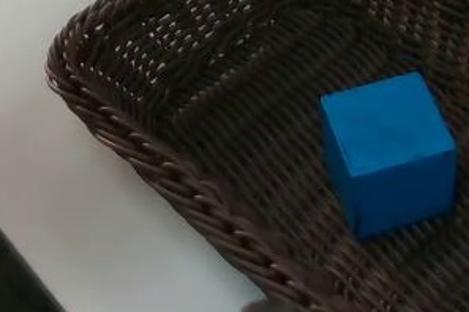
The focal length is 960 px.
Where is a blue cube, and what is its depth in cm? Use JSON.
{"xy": [387, 150], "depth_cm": 41.8}
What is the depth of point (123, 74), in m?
0.504
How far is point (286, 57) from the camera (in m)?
0.535
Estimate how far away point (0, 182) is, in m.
0.499
